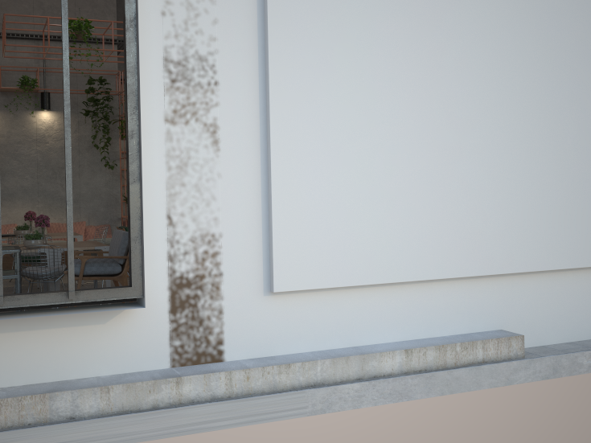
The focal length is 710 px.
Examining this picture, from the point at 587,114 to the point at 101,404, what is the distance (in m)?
5.10

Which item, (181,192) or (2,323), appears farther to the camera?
(181,192)

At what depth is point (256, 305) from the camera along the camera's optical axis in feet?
18.5

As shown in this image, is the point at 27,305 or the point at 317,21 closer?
the point at 27,305

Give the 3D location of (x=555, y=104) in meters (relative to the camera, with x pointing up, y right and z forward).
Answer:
(1.09, 2.42, 6.71)

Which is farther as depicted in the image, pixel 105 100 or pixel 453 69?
pixel 105 100

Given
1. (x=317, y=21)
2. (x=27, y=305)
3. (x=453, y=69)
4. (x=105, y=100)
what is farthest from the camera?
(x=105, y=100)

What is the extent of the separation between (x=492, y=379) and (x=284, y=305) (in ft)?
6.33

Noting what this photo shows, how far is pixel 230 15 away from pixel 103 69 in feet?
32.9

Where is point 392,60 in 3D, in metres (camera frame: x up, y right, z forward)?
(1.35, 0.82, 5.99)

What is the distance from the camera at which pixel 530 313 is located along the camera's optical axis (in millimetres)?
6751

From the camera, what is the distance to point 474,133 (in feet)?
20.8

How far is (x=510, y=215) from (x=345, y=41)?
2212 mm

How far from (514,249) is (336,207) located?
1.85 m

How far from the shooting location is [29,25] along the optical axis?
1410cm

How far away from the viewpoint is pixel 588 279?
23.1 feet

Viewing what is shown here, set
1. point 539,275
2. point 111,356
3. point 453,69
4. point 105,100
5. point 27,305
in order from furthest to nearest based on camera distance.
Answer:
1. point 105,100
2. point 539,275
3. point 453,69
4. point 111,356
5. point 27,305

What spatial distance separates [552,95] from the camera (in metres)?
6.69

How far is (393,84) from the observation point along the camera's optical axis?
19.7 feet

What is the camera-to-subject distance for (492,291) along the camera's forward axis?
6.57 meters

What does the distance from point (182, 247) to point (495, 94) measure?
10.3 feet

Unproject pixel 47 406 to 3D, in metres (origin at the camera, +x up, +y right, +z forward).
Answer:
(-1.23, -1.65, 4.76)

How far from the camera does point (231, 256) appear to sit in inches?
218
